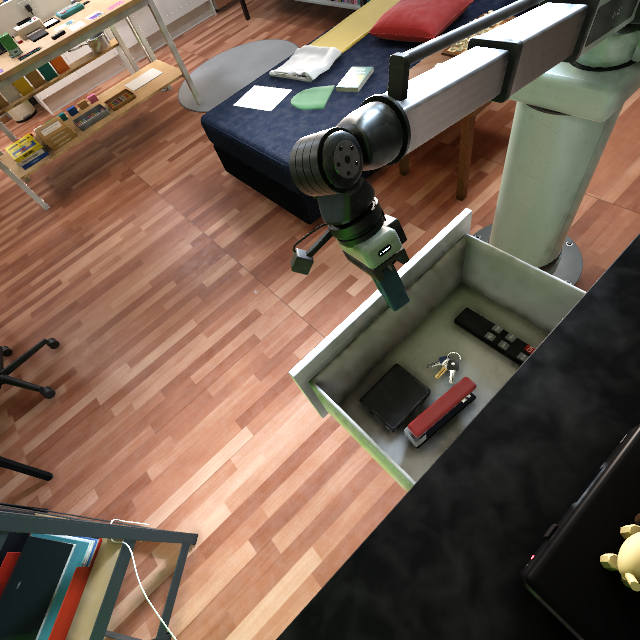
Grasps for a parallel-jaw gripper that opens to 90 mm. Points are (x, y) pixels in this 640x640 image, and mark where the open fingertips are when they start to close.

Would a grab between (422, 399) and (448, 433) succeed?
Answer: Yes

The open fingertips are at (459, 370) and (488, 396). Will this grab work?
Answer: No

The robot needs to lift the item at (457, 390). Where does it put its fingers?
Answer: [[423, 401], [451, 429]]

